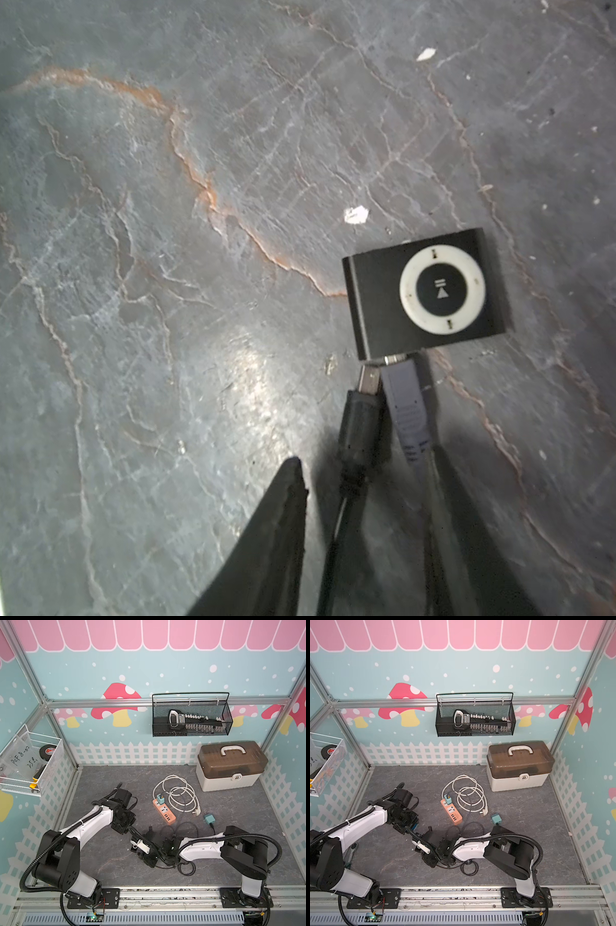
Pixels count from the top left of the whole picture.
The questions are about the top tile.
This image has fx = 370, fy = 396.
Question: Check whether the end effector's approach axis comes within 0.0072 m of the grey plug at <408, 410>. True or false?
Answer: False.

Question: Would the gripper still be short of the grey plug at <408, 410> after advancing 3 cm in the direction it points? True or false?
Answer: False.

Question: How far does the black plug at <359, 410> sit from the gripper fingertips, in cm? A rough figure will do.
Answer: 2 cm.

